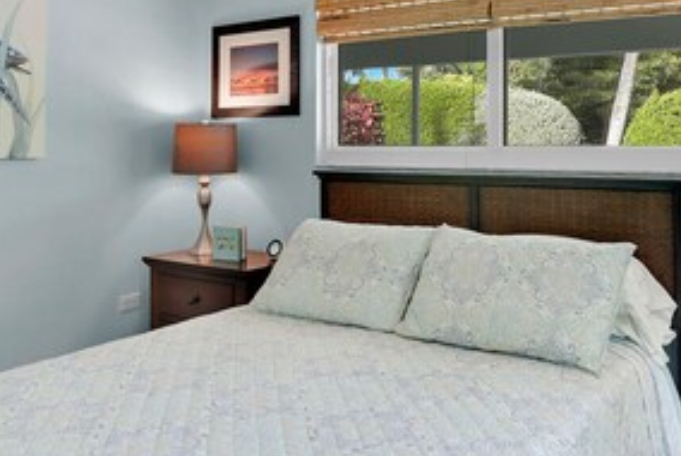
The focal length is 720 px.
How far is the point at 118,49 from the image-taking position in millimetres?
3685

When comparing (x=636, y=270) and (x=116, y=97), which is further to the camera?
(x=116, y=97)

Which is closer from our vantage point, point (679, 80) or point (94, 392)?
point (94, 392)

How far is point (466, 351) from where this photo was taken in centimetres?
230

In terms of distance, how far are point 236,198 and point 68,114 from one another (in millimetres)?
955

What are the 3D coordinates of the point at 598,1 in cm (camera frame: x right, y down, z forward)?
(102, -90, 269)

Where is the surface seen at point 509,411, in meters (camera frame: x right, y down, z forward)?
(0.41, 0.43, 1.81)

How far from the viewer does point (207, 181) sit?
3771 millimetres

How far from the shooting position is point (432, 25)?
3161 mm

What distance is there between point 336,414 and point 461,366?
0.48 m

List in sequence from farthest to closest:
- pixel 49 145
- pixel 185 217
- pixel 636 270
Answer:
1. pixel 185 217
2. pixel 49 145
3. pixel 636 270

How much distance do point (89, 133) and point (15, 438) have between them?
2.18 meters

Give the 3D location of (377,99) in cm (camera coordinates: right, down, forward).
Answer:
(19, -64, 349)

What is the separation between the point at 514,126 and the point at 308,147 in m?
1.09

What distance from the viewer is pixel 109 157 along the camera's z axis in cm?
372

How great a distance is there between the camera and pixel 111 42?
3649 millimetres

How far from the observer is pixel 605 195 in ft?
8.75

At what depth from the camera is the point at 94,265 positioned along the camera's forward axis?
372 centimetres

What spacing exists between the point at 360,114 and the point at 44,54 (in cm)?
152

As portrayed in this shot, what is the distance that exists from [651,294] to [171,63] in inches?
108

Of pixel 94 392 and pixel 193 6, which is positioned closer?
pixel 94 392

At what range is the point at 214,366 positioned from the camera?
7.28ft

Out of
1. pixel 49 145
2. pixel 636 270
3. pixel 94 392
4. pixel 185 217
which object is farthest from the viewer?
pixel 185 217
